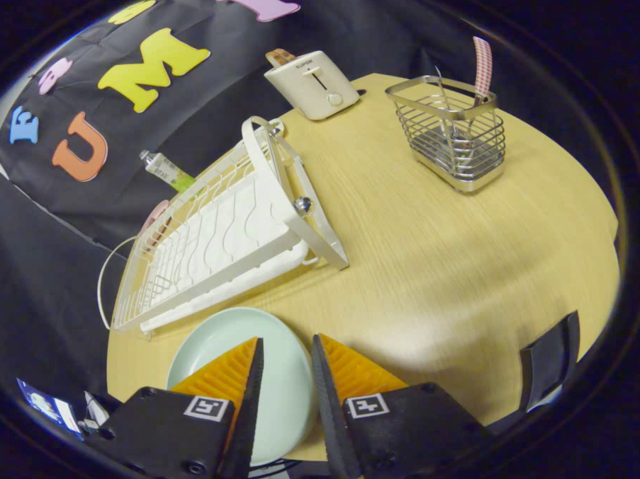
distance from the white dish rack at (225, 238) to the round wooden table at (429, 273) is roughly 28.8 cm
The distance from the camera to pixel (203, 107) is 57.5 cm.
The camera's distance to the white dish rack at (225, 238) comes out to 33.2 cm.
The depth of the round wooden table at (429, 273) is 16.6 cm.
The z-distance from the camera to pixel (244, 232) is 31.5 cm.
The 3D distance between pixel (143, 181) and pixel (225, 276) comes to 85.0 cm.
